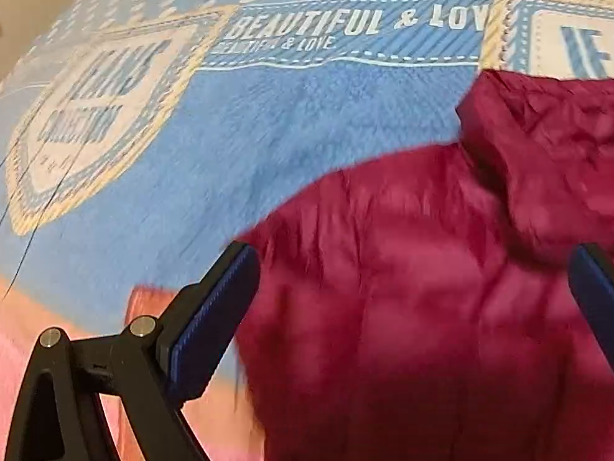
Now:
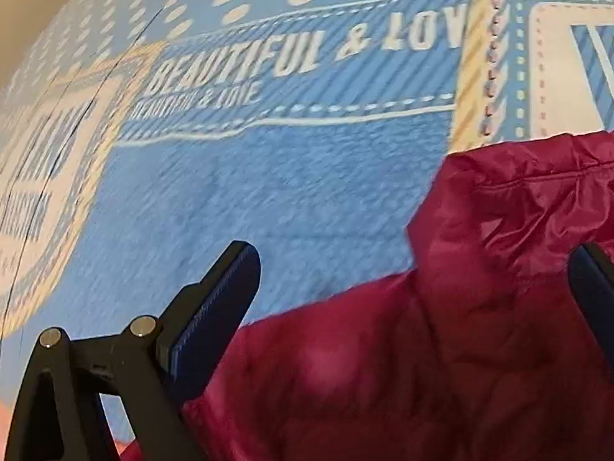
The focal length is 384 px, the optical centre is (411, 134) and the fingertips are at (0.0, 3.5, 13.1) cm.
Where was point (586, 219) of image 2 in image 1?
[564, 125]
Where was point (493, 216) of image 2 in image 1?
[508, 109]
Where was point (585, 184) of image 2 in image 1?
[564, 105]
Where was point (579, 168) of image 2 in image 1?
[561, 96]
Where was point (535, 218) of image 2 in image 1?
[533, 118]
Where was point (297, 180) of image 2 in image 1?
[369, 95]
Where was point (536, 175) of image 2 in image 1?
[534, 93]
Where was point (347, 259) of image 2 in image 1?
[406, 141]
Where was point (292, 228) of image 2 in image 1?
[367, 120]
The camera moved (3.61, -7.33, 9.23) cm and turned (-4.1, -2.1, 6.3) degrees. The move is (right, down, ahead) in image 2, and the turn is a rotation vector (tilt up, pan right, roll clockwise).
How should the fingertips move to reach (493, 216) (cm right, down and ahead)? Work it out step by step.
In image 1: (508, 109)
Lens distortion: small
Without the rotation = (508, 109) rotated by (4.1, 2.1, -6.3) degrees = (519, 69)
Shift in y = 69 - 216 = -147 px
Pixels from centre = 69 - 134 = -65 px
Depth = (focal length * move down - pixels from centre * move ahead) / shift = (384 * (-7.33) - (-65) * 9.23) / (-147) = (-2814.72 - (-599.95)) / (-147) = -2214.77 / (-147) = 15.1 cm
Right of the camera = (x - centre x) * depth / focal length = (493 - 411) * 15.1 / 384 = 3.2 cm
Down from the camera = (y - centre y) * depth / focal length = (216 - 134) * 15.1 / 384 = 3.2 cm
From the fingertips = (right, down, depth) - fingertips = (3.2, 3.2, 15.1) - (0.0, 3.5, 13.1) = (3.2, -0.3, 2.0) cm
Is that point where the fingertips would close? no
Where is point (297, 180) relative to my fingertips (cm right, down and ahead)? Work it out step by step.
In image 1: (369, 95)
Lens distortion: small
Without the rotation = (369, 95) rotated by (4.1, 2.1, -6.3) degrees = (377, 71)
Shift in y = 71 - 180 = -109 px
Pixels from centre = 71 - 134 = -63 px
Depth = (focal length * move down - pixels from centre * move ahead) / shift = (384 * (-7.33) - (-63) * 9.23) / (-109) = (-2814.72 - (-581.49)) / (-109) = -2233.23 / (-109) = 20.5 cm
Right of the camera ~ -6.3 cm
Down from the camera ~ 2.5 cm
From the fingertips = (right, down, depth) - fingertips = (-6.3, 2.5, 20.5) - (0.0, 3.5, 13.1) = (-6.3, -1.0, 7.4) cm
Is that point where the fingertips would close? no
